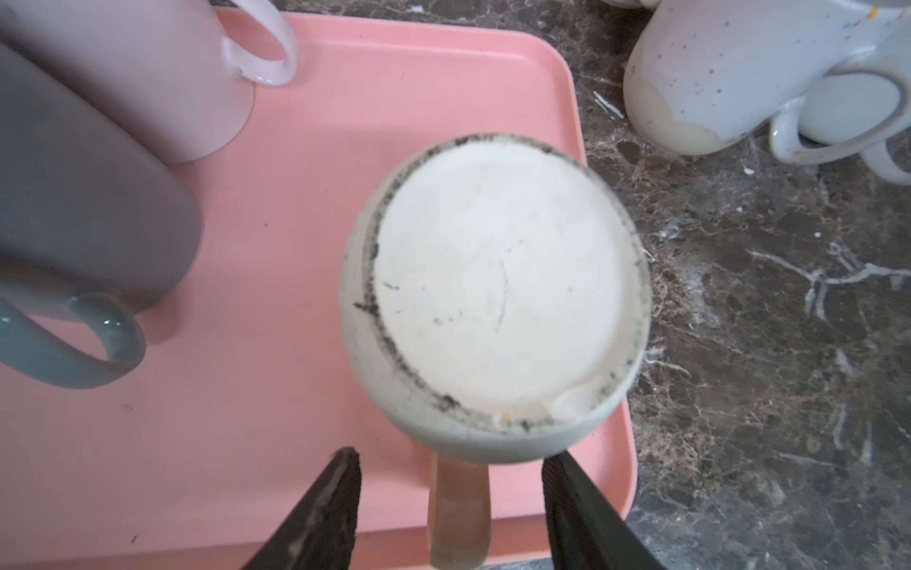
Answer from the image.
- In photo terms, if a rope tied to the pink tray @ column 178, row 458 is pulled rightwards, does the pink tray @ column 178, row 458 move away from the centre or toward the centre? Return JSON.
- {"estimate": "toward the centre"}
- Suppose a fan blew on the white mug @ column 150, row 60 from the side that faces away from the centre of the picture. Which way would it get pushed, left or right? Return JSON.
- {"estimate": "right"}
